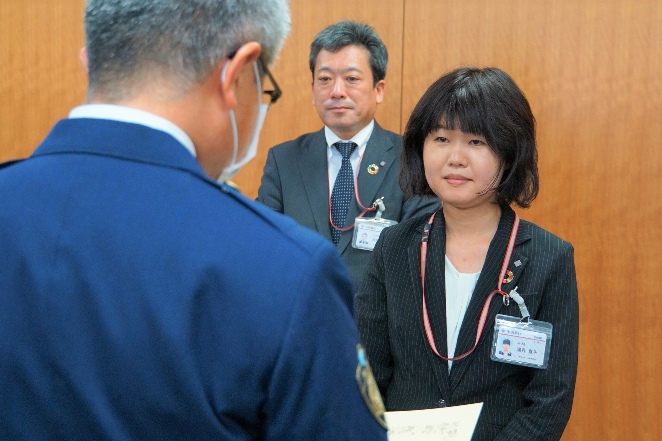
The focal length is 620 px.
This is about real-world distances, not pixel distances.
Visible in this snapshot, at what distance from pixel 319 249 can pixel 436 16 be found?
3156 millimetres

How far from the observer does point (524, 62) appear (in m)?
3.46

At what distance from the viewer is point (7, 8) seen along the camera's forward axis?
13.0 feet

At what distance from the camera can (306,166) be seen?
285 centimetres

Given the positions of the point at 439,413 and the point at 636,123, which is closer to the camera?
the point at 439,413

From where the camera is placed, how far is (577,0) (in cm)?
337

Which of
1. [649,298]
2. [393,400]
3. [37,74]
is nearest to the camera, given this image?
[393,400]

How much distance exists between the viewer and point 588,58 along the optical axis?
3379 millimetres

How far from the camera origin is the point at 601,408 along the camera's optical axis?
339cm

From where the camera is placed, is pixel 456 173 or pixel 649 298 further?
pixel 649 298

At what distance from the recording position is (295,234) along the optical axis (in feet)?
2.33

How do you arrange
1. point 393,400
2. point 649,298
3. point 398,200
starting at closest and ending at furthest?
point 393,400, point 398,200, point 649,298

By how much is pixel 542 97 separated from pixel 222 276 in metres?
3.15

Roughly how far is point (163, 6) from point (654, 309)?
3.31 meters

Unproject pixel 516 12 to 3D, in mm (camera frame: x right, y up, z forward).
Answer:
(1026, 1152, 3450)

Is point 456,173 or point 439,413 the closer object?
point 439,413

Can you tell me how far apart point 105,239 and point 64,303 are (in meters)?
0.08

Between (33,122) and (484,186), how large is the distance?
3.31 meters

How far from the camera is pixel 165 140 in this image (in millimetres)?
734

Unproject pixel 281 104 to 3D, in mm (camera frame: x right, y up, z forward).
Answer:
(-298, 702, 3791)

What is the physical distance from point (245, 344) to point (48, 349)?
0.72 ft

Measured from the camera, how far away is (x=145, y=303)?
67cm

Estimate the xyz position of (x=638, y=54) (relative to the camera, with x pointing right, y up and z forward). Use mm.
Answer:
(1642, 886, 3325)
